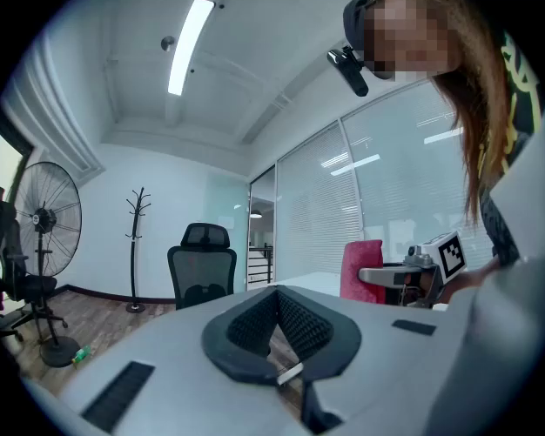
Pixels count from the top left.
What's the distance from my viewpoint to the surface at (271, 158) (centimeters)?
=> The surface at (271, 158) sits about 214 centimeters away.
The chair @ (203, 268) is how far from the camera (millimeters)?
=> It's roughly 863 millimeters from the lens.
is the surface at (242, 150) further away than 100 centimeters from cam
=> Yes
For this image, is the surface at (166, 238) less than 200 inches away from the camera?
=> Yes
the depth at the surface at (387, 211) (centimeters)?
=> Estimated at 80 centimeters.
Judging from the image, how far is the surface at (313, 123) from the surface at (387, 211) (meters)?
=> approx 1.41 meters
